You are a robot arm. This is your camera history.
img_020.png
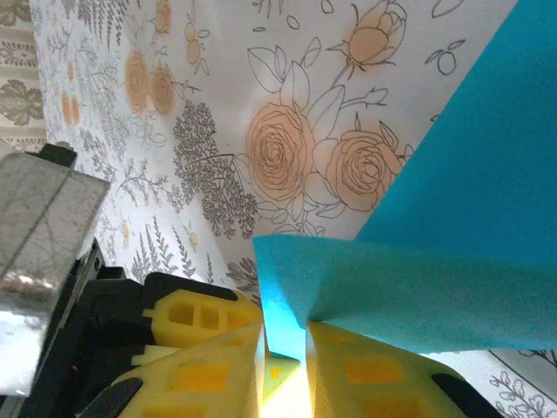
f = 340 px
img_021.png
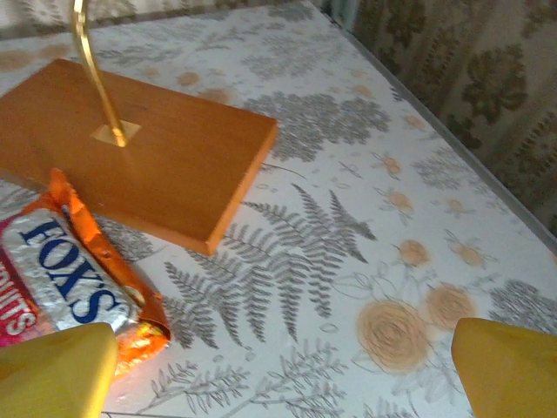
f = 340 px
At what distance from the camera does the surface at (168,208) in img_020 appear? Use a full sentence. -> The distance from the camera to the surface at (168,208) in img_020 is 22.4 cm.
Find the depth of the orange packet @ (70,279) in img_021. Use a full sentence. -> The orange packet @ (70,279) in img_021 sits 17.2 cm from the camera.
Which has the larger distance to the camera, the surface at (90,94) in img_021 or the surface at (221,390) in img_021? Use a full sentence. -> Of the pair the surface at (90,94) in img_021 and the surface at (221,390) in img_021, the one farther out is the surface at (90,94) in img_021.
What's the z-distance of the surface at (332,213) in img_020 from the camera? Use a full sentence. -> The range from the camera to the surface at (332,213) in img_020 is 12.1 cm.
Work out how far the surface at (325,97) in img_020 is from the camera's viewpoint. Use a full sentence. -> In camera coordinates, the surface at (325,97) in img_020 has a depth of 11.5 cm.
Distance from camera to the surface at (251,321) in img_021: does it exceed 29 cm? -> no
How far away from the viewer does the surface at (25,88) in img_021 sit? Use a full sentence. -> Looking through the camera, the surface at (25,88) in img_021 is about 27.3 cm away.
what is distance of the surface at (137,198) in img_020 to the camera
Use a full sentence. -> The surface at (137,198) in img_020 lies at roughly 26.4 cm from the camera.
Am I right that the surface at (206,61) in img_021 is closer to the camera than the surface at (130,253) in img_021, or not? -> no
